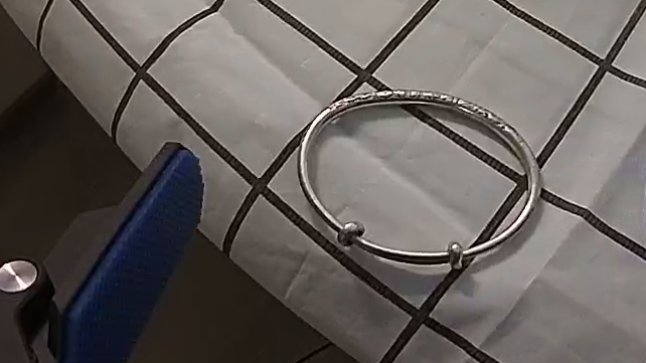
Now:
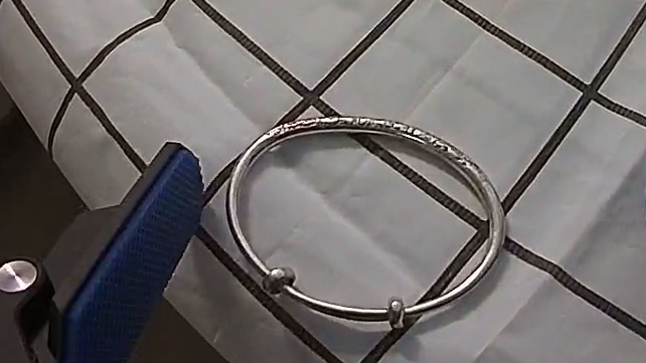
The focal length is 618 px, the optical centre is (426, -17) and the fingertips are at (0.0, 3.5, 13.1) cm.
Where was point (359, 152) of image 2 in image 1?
[410, 121]
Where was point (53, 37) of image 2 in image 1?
[114, 29]
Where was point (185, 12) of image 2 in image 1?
[241, 2]
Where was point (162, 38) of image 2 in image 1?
[221, 27]
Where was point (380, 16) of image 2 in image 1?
[421, 3]
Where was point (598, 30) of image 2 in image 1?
[609, 12]
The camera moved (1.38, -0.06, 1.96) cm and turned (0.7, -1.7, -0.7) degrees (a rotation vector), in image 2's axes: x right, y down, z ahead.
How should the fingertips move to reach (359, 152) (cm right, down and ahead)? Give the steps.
In image 1: (410, 121)
Lens distortion: small
With the camera's turn undone = (410, 121) rotated by (-0.7, 1.7, 0.7) degrees = (427, 129)
Disparity in x = 427 - 359 = 68 px
Pixels from centre = 427 - 426 = 1 px
Depth = (focal length * move right - pixels from centre * move ahead) / disparity = (618 * 1.38 - 1 * 1.96) / 68 = (852.84 - 1.96) / 68 = 850.88 / 68 = 12.5 cm
Right of the camera = (x - centre x) * depth / focal length = (359 - 426) * 12.5 / 618 = -1.4 cm
Down from the camera = (y - centre y) * depth / focal length = (152 - (-17)) * 12.5 / 618 = 3.4 cm
Offset = (right, down, depth) - fingertips = (-1.4, 3.4, 12.5) - (0.0, 3.5, 13.1) = (-1.4, -0.1, -0.6) cm
Would closing now pinch that exact spot? yes
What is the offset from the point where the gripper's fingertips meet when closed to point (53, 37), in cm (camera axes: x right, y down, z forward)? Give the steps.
In image 1: (114, 29)
Lens distortion: too large to triangulate
Depth by eye ≈ 13.7 cm
Right of the camera ≈ -9.5 cm
Down from the camera ≈ 1.4 cm
Offset = (right, down, depth) - fingertips = (-9.5, 1.4, 13.7) - (0.0, 3.5, 13.1) = (-9.5, -2.1, 0.6) cm
Would closing now pinch that exact spot? no
